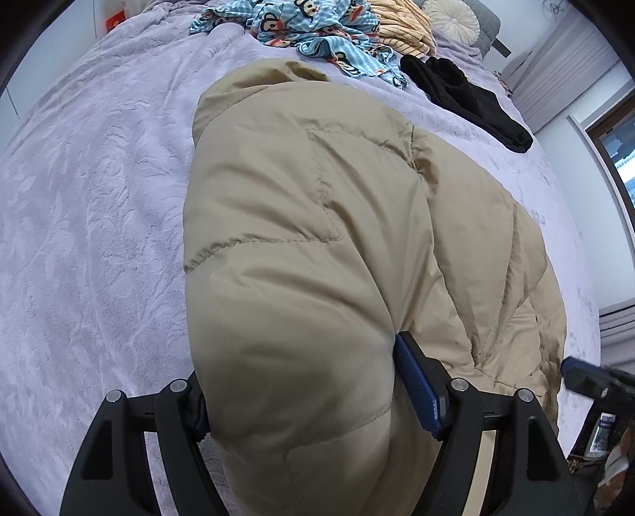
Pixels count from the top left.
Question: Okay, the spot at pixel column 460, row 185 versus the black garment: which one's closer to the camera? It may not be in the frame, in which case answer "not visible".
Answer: spot at pixel column 460, row 185

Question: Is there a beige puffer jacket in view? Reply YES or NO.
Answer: YES.

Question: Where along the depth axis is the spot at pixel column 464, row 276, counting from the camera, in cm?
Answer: 13.1

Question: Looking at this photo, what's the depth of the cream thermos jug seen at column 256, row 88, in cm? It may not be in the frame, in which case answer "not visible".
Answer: not visible

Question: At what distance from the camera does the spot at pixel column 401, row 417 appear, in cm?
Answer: 9.2

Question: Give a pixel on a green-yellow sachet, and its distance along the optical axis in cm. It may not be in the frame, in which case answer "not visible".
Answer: not visible

